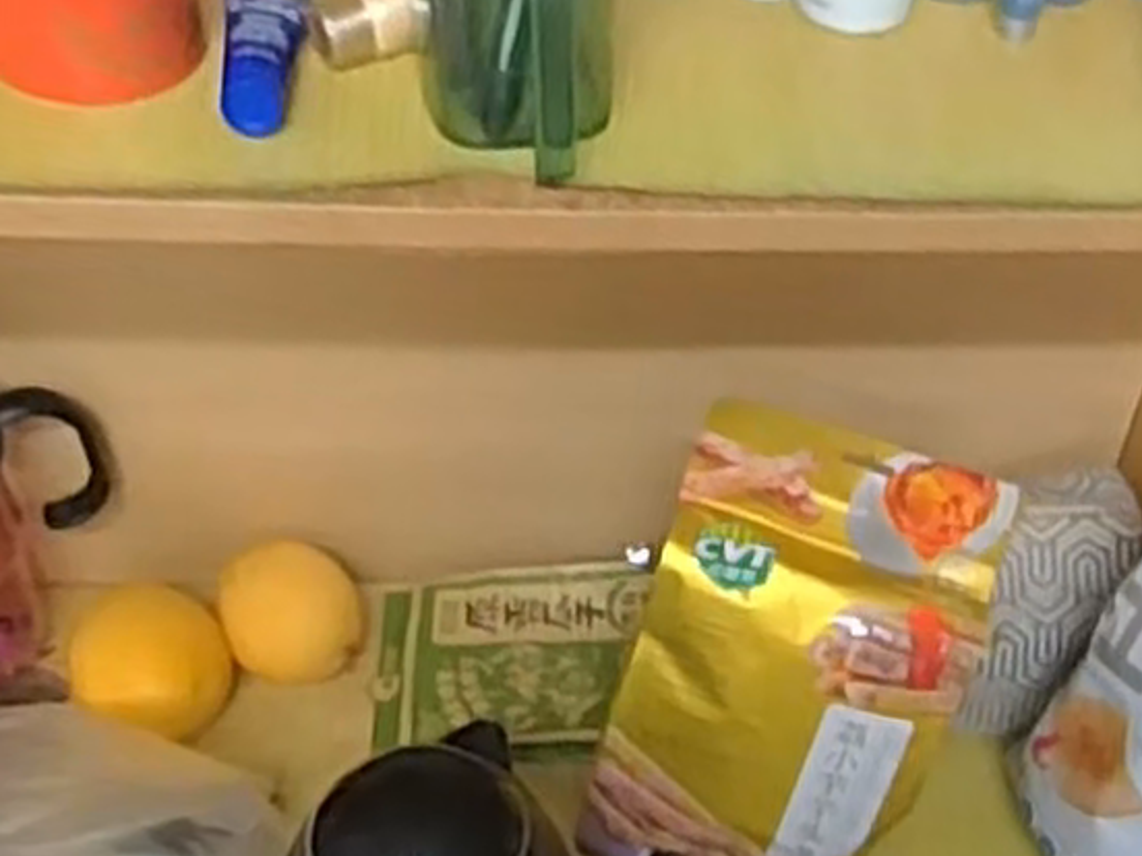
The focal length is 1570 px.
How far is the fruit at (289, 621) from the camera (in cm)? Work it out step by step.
Edge pixels: (215, 612), (365, 612)
Physical span ≈ 9.1 cm
Apparent span = 365 - 215 = 150 px
Depth = focal length × physical span / apparent span = 1570 × 9.1 / 150 = 95.2 cm
